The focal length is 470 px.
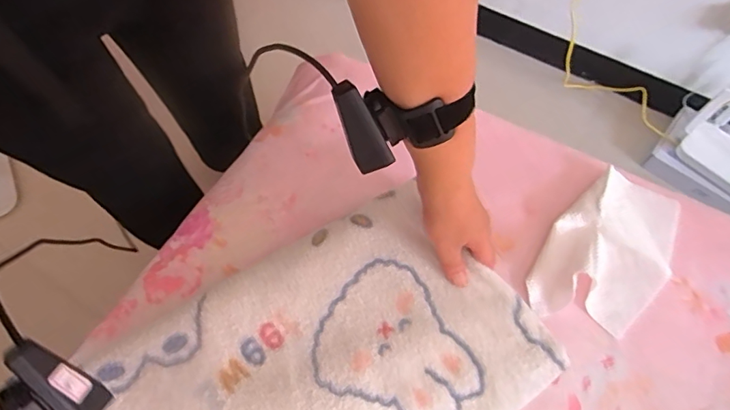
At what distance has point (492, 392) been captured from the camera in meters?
0.433

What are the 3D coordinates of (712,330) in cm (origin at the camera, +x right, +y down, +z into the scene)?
(36.6, 13.3, 49.9)

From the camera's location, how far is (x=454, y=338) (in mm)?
439

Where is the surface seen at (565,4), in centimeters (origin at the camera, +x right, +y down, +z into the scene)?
(48.2, -48.3, 113.9)

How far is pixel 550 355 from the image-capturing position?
440 mm

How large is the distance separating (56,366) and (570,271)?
46.8 centimetres

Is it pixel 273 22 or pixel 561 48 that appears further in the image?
pixel 273 22

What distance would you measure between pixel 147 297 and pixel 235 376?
0.167 metres

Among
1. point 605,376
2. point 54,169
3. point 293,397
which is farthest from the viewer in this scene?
point 54,169

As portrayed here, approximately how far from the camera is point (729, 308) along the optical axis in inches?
20.02

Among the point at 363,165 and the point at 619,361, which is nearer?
the point at 363,165

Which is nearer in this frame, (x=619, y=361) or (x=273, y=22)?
(x=619, y=361)

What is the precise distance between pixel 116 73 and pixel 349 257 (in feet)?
1.246

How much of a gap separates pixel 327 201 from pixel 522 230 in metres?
0.231

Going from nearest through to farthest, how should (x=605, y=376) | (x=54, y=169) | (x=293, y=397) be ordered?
(x=293, y=397) → (x=605, y=376) → (x=54, y=169)

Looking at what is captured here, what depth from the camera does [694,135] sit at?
1.115 meters

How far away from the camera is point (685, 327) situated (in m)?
0.501

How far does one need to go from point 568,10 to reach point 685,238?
2.578 ft

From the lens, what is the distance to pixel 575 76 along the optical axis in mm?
1284

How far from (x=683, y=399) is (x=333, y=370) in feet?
1.161

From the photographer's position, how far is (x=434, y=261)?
0.471 m

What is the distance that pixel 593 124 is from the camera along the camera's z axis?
1304 mm

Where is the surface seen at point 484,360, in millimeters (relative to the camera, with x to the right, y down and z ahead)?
(110, 143, 435)
